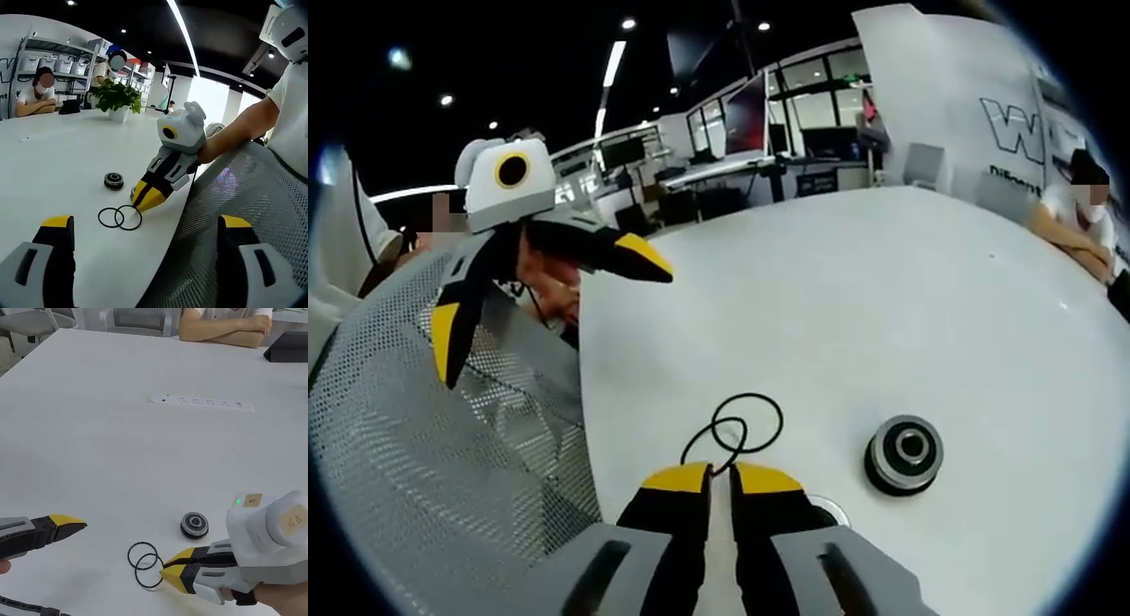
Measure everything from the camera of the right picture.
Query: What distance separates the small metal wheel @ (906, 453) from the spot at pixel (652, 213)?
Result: 410.3cm
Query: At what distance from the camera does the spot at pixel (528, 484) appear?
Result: 11.6cm
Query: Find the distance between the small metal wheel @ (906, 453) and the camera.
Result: 9.9cm
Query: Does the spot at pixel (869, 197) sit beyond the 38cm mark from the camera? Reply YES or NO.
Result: YES
